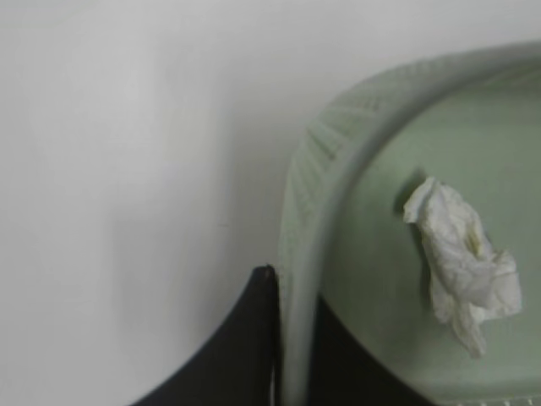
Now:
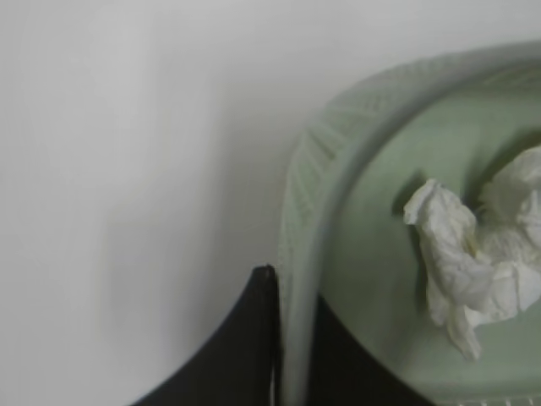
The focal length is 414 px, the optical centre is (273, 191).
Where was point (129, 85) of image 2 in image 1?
[25, 83]
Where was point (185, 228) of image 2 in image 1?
[104, 223]
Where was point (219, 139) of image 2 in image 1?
[125, 128]
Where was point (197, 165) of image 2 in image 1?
[106, 157]
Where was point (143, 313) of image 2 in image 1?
[75, 313]
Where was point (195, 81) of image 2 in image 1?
[91, 71]
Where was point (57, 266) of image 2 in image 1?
out of view
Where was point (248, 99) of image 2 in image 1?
[149, 84]
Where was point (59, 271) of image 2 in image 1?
out of view
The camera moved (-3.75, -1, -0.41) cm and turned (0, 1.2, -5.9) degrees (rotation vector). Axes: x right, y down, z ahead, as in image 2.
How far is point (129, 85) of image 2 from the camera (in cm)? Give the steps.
In image 1: (25, 83)
Lens distortion: small
Corrected for the turn = (25, 83) rotated by (0, -1.2, 5.9) degrees = (26, 56)
Disparity in x = 26 − 129 = -103 px
Pixels from centre = 26 − 273 = -247 px
Depth = (focal length × move right − pixels from centre × move ahead) / disparity = (414 × (-3.75) − (-247) × (-0.41)) / (-103) = (-1552.5 − 101.27) / (-103) = -1653.77 / (-103) = 16.1 cm
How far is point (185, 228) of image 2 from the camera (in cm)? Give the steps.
In image 1: (104, 223)
Lens distortion: small
Corrected for the turn = (104, 223) rotated by (0, -1.2, 5.9) degrees = (91, 205)
Disparity in x = 91 − 185 = -94 px
Pixels from centre = 91 − 273 = -182 px
Depth = (focal length × move right − pixels from centre × move ahead) / disparity = (414 × (-3.75) − (-182) × (-0.41)) / (-94) = (-1552.5 − 74.62) / (-94) = -1627.12 / (-94) = 17.3 cm
